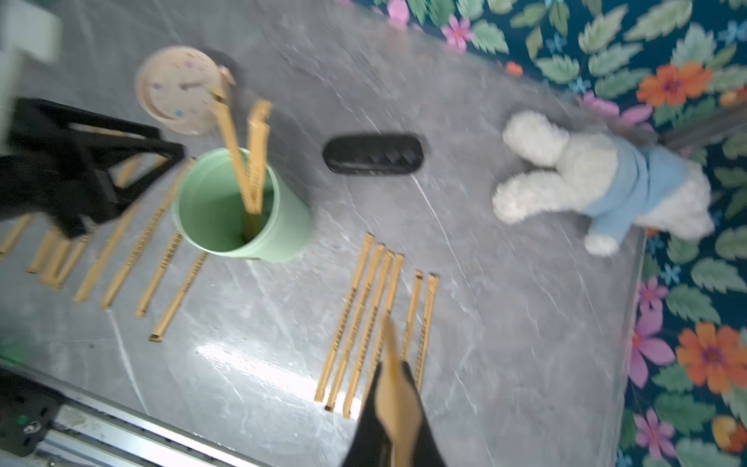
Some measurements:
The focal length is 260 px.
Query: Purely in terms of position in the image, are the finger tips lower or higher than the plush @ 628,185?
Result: Lower.
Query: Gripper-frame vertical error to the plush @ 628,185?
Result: Down 2.6 centimetres.
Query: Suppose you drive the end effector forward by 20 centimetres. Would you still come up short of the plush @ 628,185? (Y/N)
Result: Y.
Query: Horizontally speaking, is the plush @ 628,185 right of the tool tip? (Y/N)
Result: Y.
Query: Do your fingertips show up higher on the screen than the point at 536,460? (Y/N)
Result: Y.
